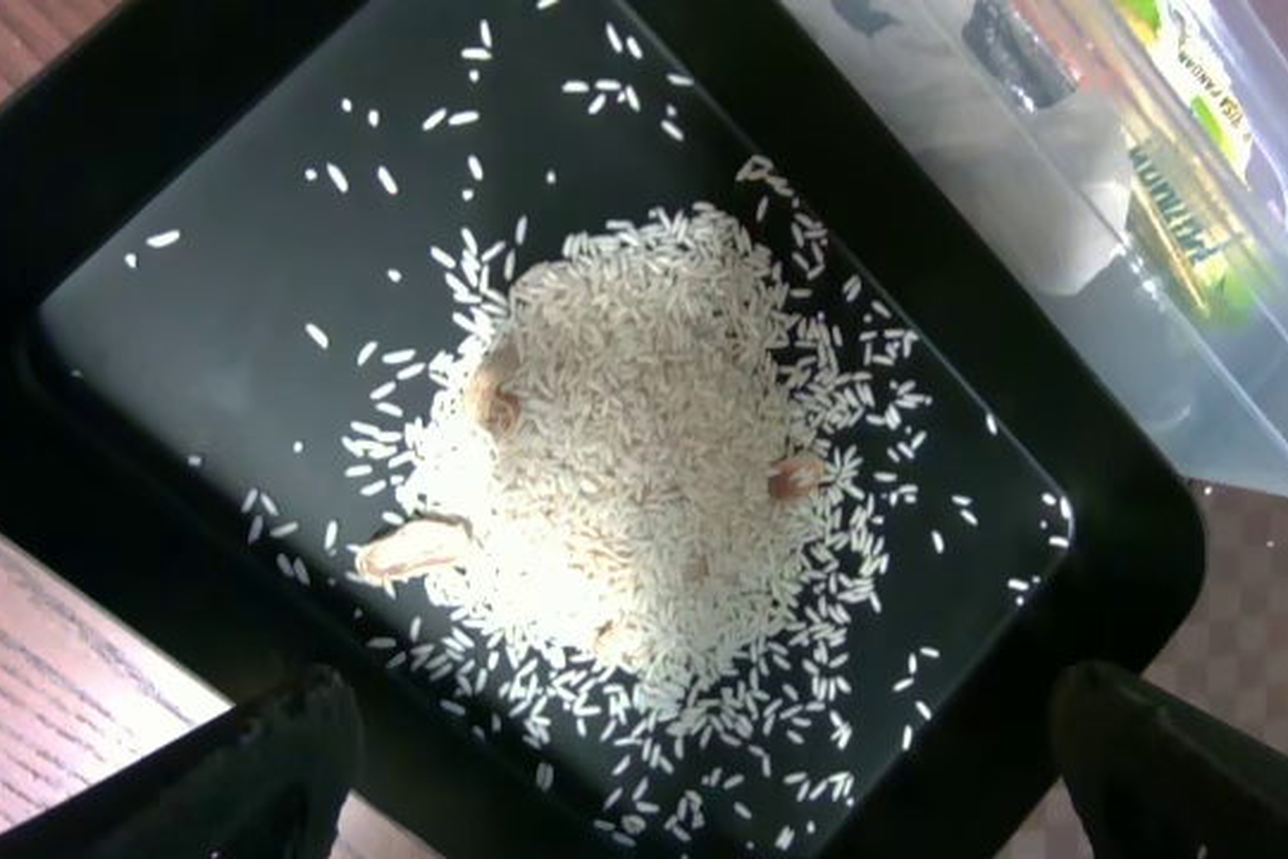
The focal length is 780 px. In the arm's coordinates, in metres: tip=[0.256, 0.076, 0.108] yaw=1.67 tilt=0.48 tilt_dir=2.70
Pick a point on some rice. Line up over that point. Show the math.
Rice: at (649, 454)
Where the gripper would land: (584, 537)
Error right in the image: about 0.017 m
Error up in the image: about 0.022 m
Image right, in the arm's axes = (cos(yaw), sin(yaw)) = (cos(1.67), sin(1.67)) = (-0.099, 0.995)
Image up, in the arm's axes = (-sin(yaw), cos(yaw)) = (-0.995, -0.099)
Move = error right * image right + error up * image up = 0.017 * (-0.099, 0.995) + 0.022 * (-0.995, -0.099) = (-0.024, 0.015) m
Goal = tip + move = (0.256, 0.076) + (-0.024, 0.015) = (0.232, 0.091) m
Distance to move = sqrt((-0.024)^2 + 0.015^2) = 0.028 m
Lined up to begin with (within 0.02 m)? 0.028 >= 0.02, so no
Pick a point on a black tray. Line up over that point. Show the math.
Black tray: at (220, 313)
Where the gripper would land: (584, 537)
Error right in the image: about -0.087 m
Error up in the image: about 0.056 m
Image right, in the arm's axes = (cos(yaw), sin(yaw)) = (cos(1.67), sin(1.67)) = (-0.099, 0.995)
Image up, in the arm's axes = (-sin(yaw), cos(yaw)) = (-0.995, -0.099)
Move = error right * image right + error up * image up = -0.087 * (-0.099, 0.995) + 0.056 * (-0.995, -0.099) = (-0.047, -0.092) m
Goal = tip + move = (0.256, 0.076) + (-0.047, -0.092) = (0.209, -0.016) m
Distance to move = sqrt((-0.047)^2 + (-0.092)^2) = 0.103 m
Lined up to begin with (within 0.02 m)? 0.103 >= 0.02, so no
